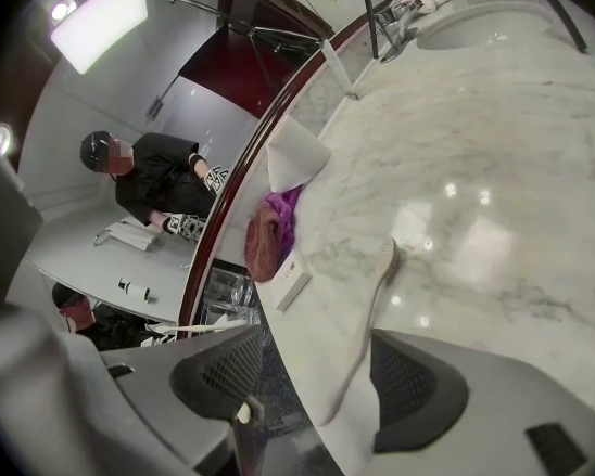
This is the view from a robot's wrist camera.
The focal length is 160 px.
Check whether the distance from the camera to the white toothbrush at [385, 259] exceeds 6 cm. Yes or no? Yes
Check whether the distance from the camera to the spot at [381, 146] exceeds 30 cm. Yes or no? No
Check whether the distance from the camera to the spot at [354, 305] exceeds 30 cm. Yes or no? No
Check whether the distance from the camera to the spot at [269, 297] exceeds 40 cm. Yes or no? No
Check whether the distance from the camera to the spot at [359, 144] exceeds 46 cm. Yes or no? No
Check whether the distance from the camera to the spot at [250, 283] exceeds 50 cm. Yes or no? No
